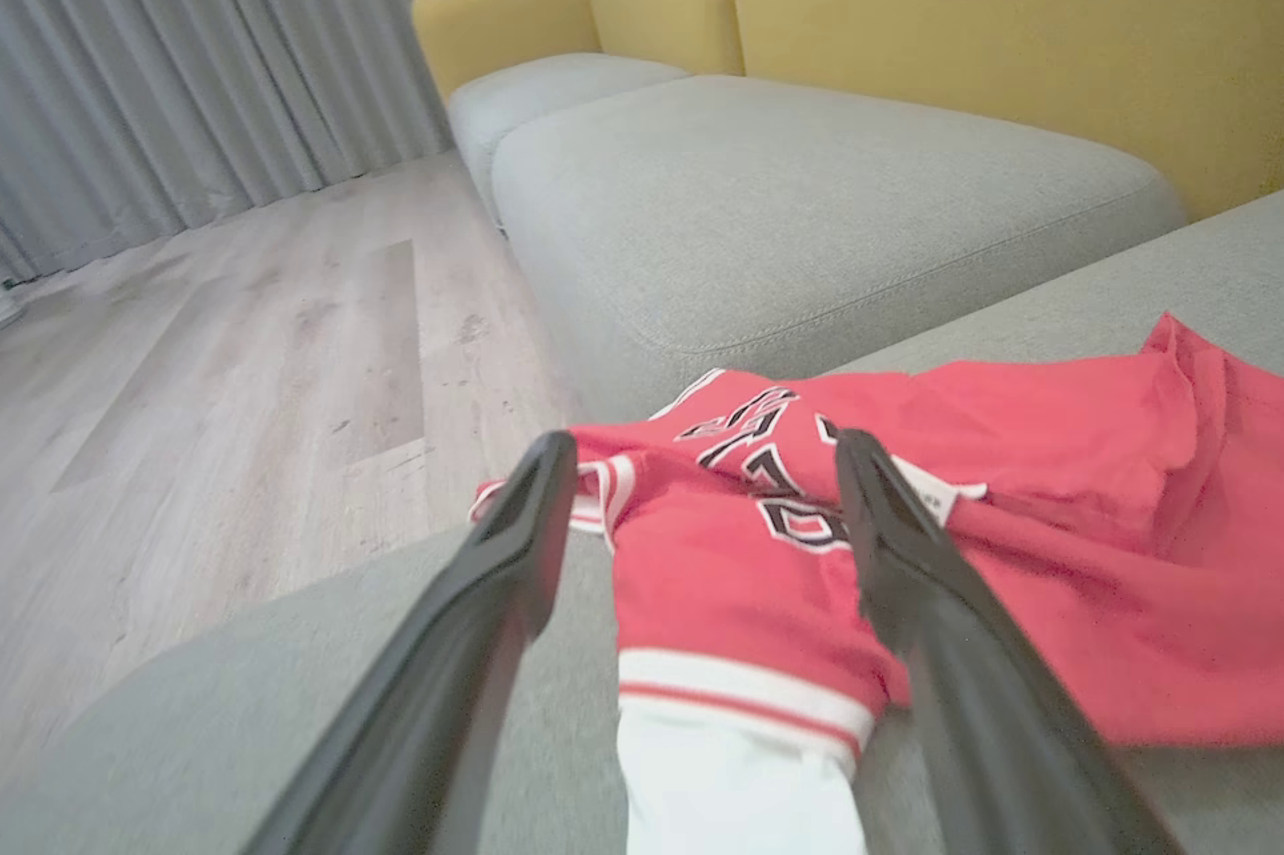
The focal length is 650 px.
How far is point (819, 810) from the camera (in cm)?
16.3
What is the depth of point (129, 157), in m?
2.66
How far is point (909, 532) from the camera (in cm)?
8.6
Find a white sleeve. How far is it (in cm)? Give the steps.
Location: (733, 787)
Edge pixels: (624, 779), (849, 779)
Size in pixels = 849 − 624 = 225 px
Real size ≈ 6.3 cm
Distance = focal length × real size / size in pixels = 650 × 6.3 / 225 = 18.2 cm
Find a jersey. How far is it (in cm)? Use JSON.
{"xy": [1118, 562], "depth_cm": 18.2}
